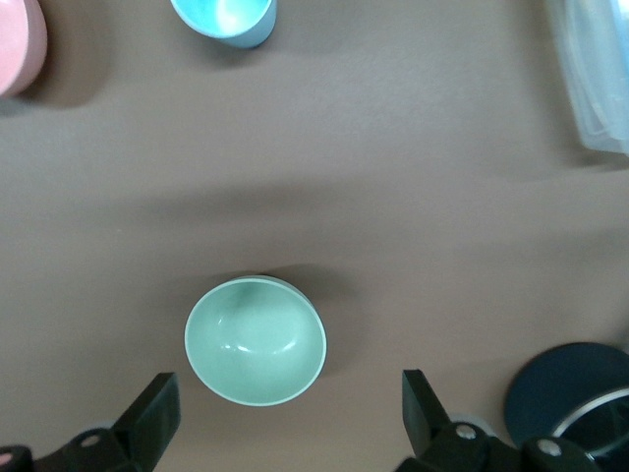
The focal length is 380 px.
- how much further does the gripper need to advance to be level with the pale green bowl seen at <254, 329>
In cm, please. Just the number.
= 24
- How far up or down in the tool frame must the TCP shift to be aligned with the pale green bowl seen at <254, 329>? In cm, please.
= down by 7
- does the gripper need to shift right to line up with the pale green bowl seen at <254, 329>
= No
